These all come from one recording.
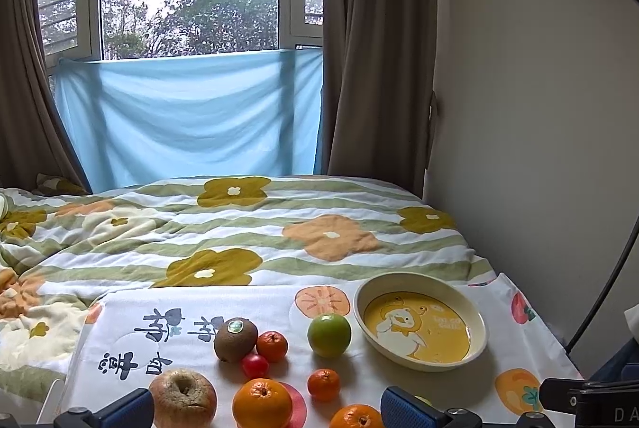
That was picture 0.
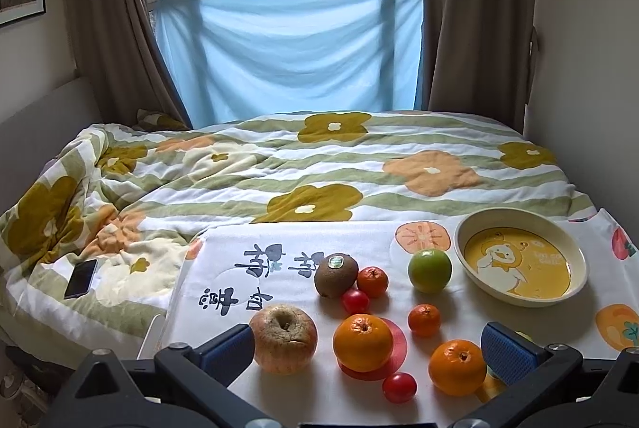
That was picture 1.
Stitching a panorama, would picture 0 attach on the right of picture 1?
yes
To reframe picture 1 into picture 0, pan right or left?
right
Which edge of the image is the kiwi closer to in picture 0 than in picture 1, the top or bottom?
bottom
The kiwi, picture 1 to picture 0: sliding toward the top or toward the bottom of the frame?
toward the bottom
